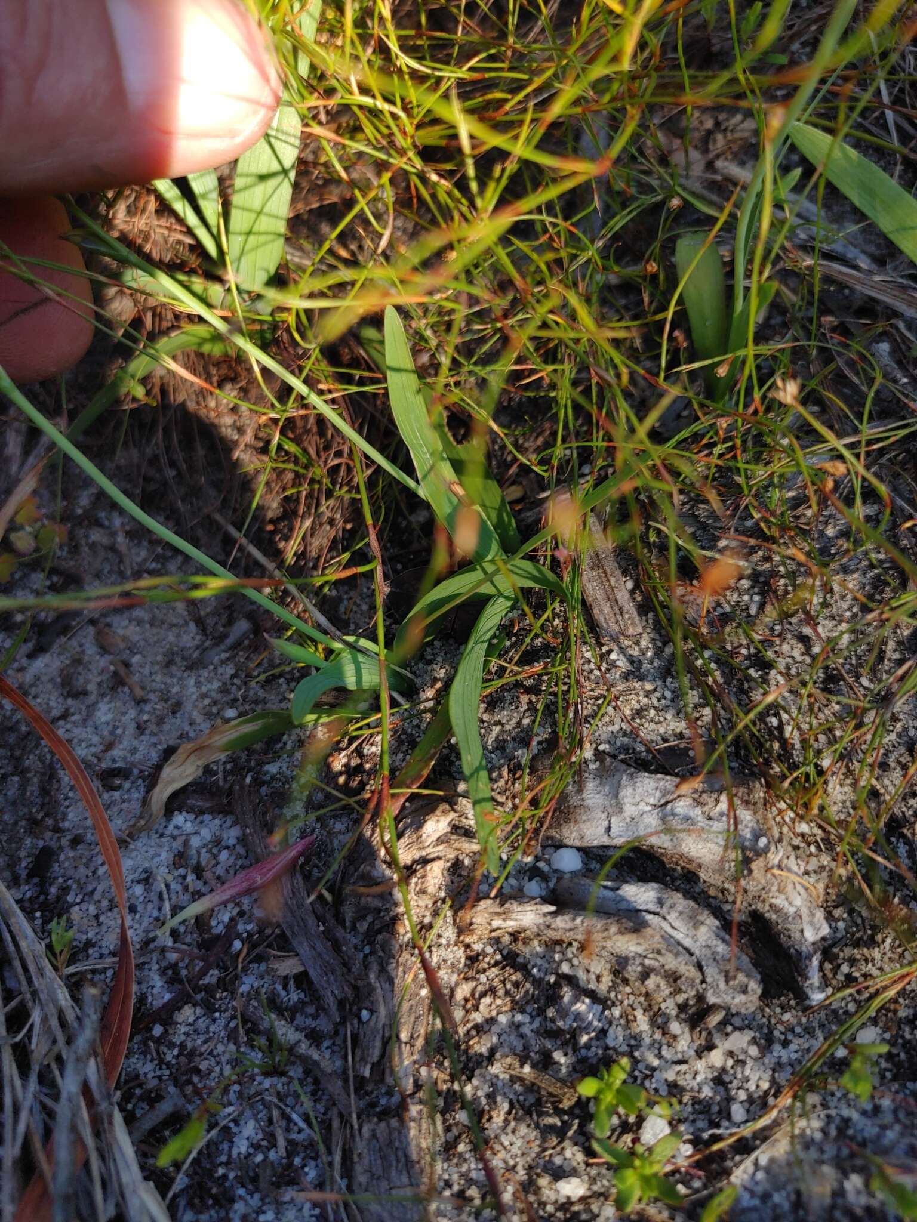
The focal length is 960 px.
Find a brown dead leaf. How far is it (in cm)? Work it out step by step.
Location: (205, 756)
Edges: (128, 829), (285, 710)
Span in the image = √((285 - 128)² + (829 - 710)²) = 197 px
Physical span ≈ 3.2 cm
Distance from the camera = focal length · physical span / span in the image = 960 · 3.2 / 197 = 15.6 cm
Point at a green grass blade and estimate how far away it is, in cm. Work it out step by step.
Location: (240, 343)
Edges: (74, 208), (419, 494)
Span in the image = √((419 - 74)² + (494 - 208)²) = 448 px
Physical span ≈ 6.9 cm
Distance from the camera = focal length · physical span / span in the image = 960 · 6.9 / 448 = 14.8 cm
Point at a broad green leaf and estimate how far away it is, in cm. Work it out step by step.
Location: (468, 724)
Edges: (486, 606), (493, 873)
Span in the image = √((493 - 486)² + (873 - 606)²) = 267 px
Physical span ≈ 3.9 cm
Distance from the camera = focal length · physical span / span in the image = 960 · 3.9 / 267 = 14.0 cm
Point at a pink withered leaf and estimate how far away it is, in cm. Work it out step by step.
Location: (245, 882)
Edges: (157, 931), (314, 842)
Span in the image = √((314 - 157)² + (931 - 842)²) = 180 px
Physical span ≈ 2.8 cm
Distance from the camera = focal length · physical span / span in the image = 960 · 2.8 / 180 = 14.9 cm
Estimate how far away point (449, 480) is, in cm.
15.2
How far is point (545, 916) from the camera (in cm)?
13.7
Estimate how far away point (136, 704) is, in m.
0.165
